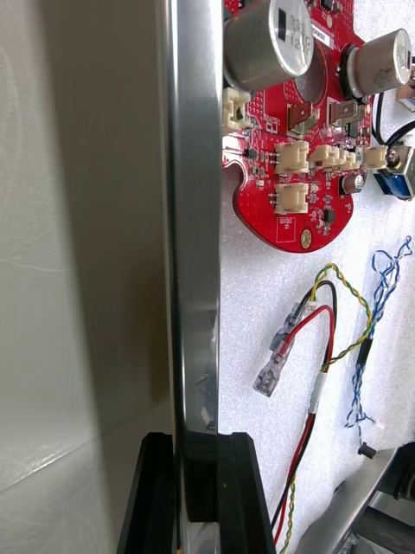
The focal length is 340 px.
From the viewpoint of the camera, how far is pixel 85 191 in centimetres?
8.2

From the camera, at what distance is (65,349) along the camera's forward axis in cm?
8.8

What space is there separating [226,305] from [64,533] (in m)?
0.093

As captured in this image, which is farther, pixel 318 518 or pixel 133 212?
pixel 318 518

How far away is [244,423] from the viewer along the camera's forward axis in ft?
0.557

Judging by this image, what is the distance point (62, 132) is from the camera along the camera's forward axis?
2.98 inches

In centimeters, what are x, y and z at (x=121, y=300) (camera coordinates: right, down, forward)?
(-2.2, 0.7, 9.7)

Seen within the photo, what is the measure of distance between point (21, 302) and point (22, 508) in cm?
5.9

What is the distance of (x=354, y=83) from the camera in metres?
0.157

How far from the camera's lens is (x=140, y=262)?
0.325 ft

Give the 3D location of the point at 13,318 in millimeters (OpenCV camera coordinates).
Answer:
(-43, 9, 77)

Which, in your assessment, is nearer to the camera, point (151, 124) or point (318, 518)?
point (151, 124)

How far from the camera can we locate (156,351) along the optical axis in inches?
4.42

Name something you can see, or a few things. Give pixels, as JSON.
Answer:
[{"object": "circuit board", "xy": [295, 177]}]

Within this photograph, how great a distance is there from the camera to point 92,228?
86 millimetres

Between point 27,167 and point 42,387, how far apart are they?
54mm

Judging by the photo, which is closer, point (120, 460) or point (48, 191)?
point (48, 191)
